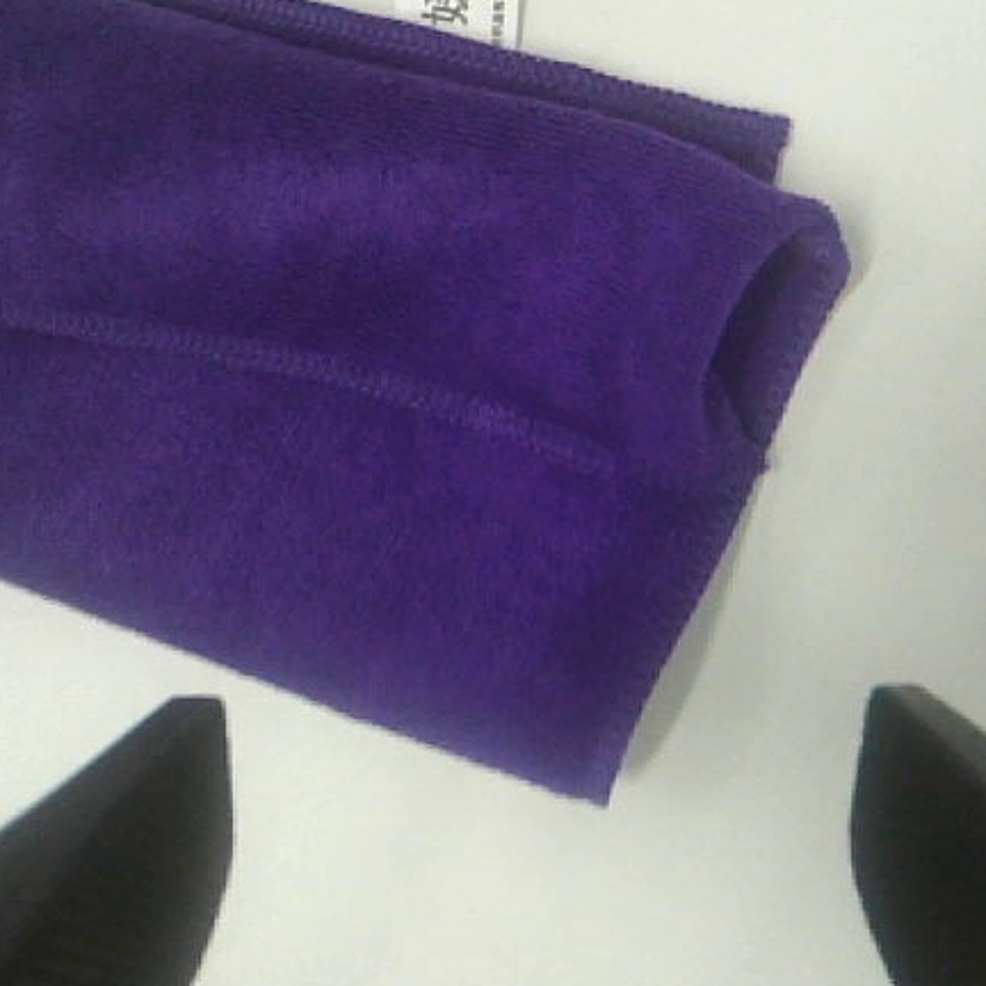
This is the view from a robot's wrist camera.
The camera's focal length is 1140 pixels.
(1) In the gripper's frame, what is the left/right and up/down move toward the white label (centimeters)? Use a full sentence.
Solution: The sideways and vertical offset from the gripper's axis to the white label is 1.0 centimetres to the left and 7.7 centimetres up.
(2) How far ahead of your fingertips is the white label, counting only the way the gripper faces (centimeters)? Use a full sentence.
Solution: Moving straight along its axis, the tool tip reaches the level of the white label after 14.1 centimetres.
